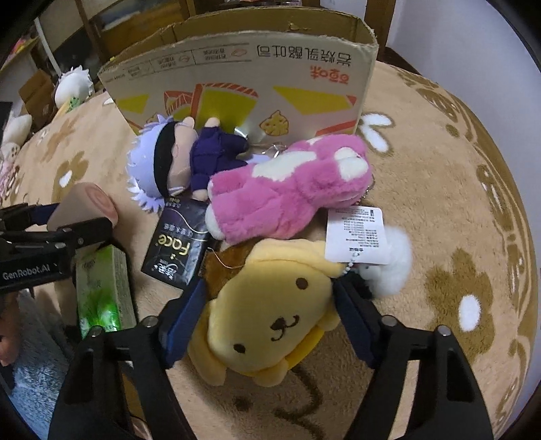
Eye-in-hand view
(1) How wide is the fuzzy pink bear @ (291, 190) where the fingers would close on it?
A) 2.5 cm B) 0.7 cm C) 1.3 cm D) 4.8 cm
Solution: D) 4.8 cm
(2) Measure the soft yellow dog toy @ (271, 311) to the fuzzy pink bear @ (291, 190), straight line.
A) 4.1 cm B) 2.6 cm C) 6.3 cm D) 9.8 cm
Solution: C) 6.3 cm
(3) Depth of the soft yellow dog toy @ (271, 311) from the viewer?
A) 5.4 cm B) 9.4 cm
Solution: B) 9.4 cm
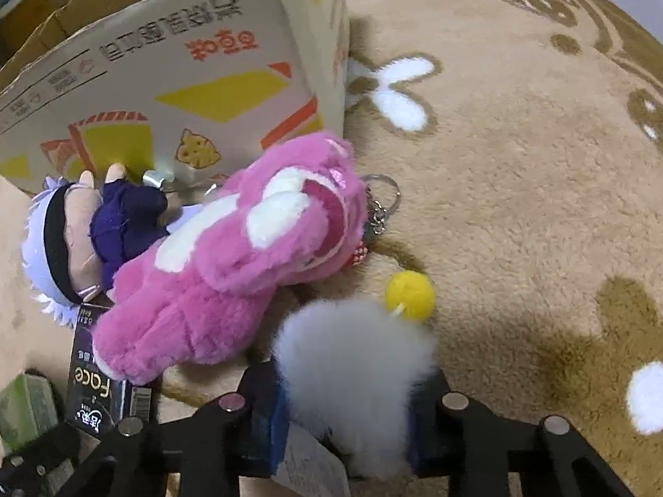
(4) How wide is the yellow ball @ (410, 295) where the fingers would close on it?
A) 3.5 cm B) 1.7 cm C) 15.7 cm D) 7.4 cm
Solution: B) 1.7 cm
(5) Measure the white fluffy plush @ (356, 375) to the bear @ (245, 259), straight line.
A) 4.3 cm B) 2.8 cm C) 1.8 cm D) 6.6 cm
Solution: A) 4.3 cm
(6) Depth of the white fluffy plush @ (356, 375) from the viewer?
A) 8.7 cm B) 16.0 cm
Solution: A) 8.7 cm
